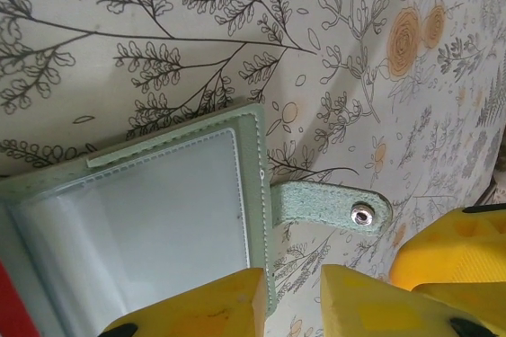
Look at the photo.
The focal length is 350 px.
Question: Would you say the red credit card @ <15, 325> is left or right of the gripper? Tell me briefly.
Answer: It's left for the red credit card @ <15, 325>.

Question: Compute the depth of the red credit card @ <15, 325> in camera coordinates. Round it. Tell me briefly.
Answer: 8cm or so.

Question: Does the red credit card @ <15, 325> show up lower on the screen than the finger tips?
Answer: Yes.

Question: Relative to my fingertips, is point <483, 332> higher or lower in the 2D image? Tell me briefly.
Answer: In the 2D image, point <483, 332> appears lower than the fingertips.

